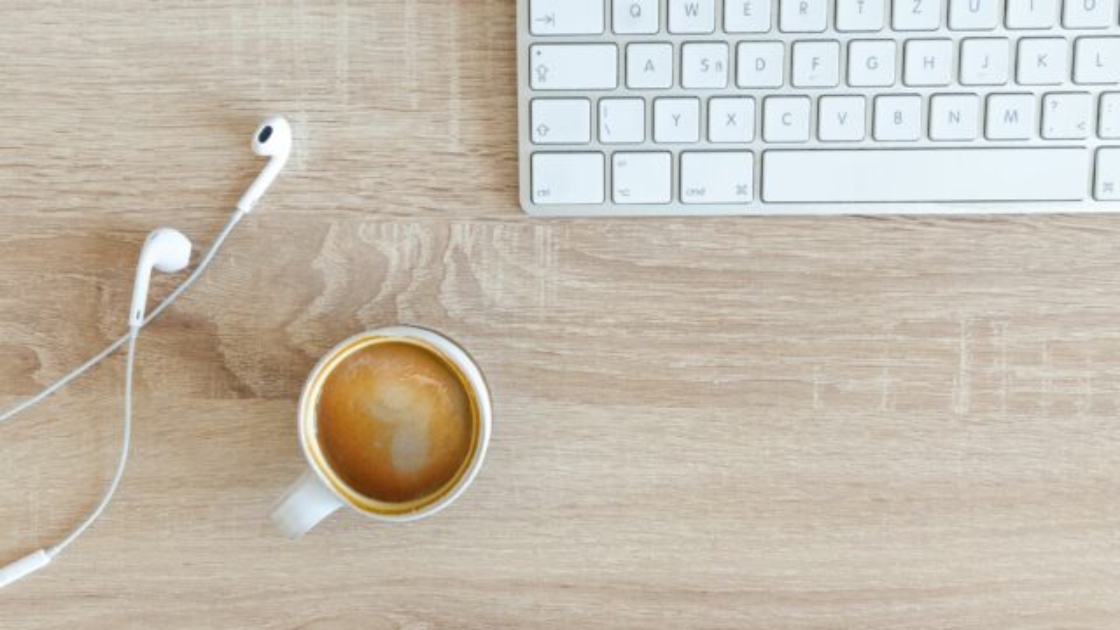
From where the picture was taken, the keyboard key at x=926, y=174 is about 540 mm away.
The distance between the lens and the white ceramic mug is 536 mm.
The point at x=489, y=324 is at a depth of 557 mm.
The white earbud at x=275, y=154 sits 544 mm from the camera.
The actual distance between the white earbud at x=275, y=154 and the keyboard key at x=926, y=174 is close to 218 mm.
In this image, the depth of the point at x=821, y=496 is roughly 559 mm.
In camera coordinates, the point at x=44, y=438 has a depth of 567 mm.
